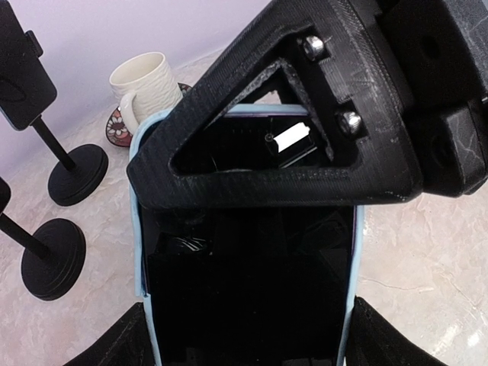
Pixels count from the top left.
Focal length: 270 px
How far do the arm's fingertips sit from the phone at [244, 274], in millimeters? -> 23 mm.
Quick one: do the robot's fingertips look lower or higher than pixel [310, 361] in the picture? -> The robot's fingertips are higher in the picture.
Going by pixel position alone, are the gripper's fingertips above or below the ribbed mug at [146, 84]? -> The gripper's fingertips appear below the ribbed mug at [146, 84] in the 2D image.
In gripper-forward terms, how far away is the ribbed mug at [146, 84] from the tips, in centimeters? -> Roughly 29.6 cm.
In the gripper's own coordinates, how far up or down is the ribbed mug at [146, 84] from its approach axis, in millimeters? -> Shift 62 mm up.
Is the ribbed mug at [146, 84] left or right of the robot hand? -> The ribbed mug at [146, 84]? left.
